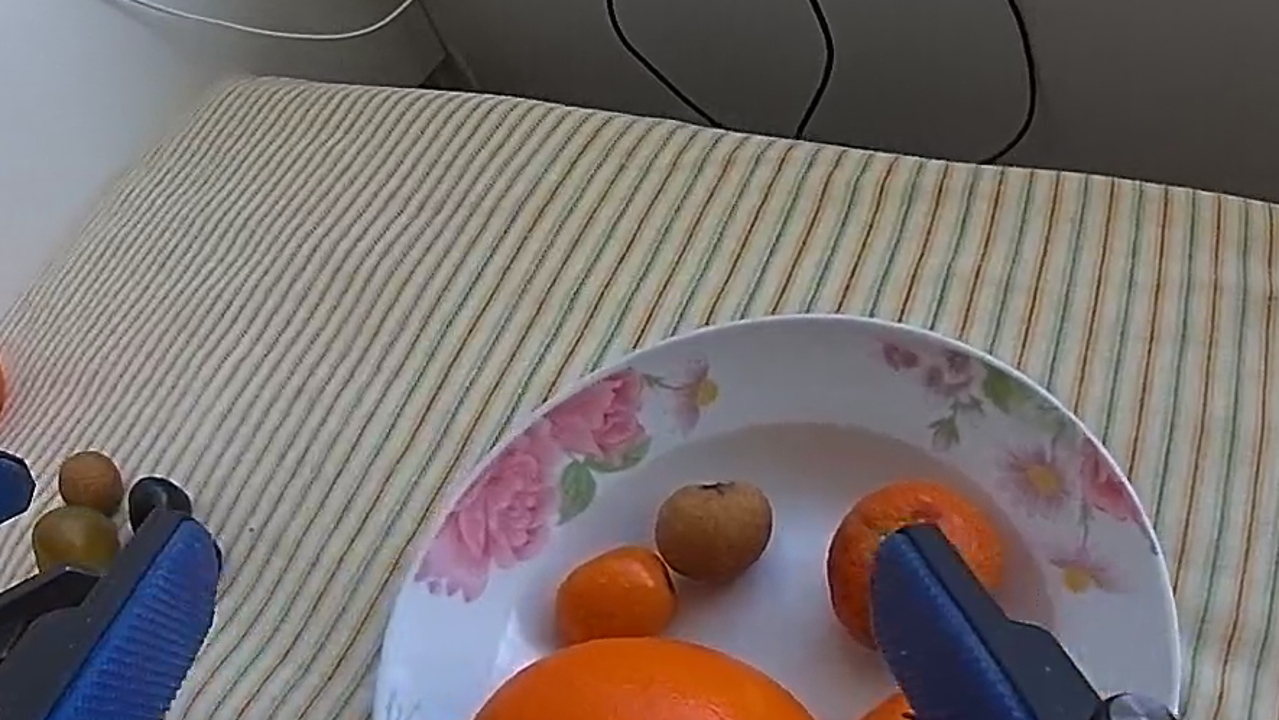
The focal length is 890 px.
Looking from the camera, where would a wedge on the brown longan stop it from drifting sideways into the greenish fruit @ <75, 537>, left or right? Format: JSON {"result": "left"}
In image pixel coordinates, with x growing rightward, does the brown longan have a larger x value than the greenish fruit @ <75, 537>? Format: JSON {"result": "yes"}
